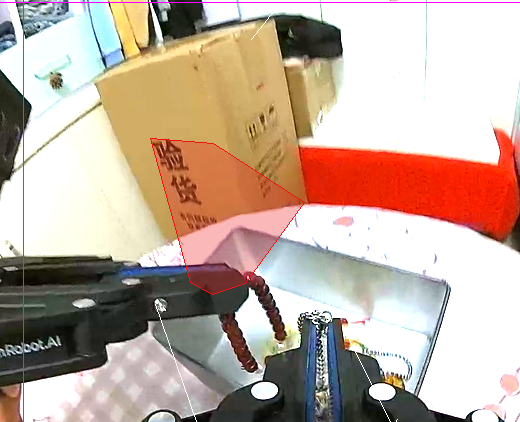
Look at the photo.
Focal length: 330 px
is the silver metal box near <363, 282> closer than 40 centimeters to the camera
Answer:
yes
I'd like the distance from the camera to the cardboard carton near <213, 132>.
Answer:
77.2 centimeters
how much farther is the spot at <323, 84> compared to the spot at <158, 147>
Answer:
25.3 centimeters
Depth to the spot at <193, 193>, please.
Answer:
95.4 centimeters
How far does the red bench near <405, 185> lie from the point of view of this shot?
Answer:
101.4 centimeters
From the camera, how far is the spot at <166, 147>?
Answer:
87.5 centimeters
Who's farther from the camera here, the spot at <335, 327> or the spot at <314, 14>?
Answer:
the spot at <314, 14>
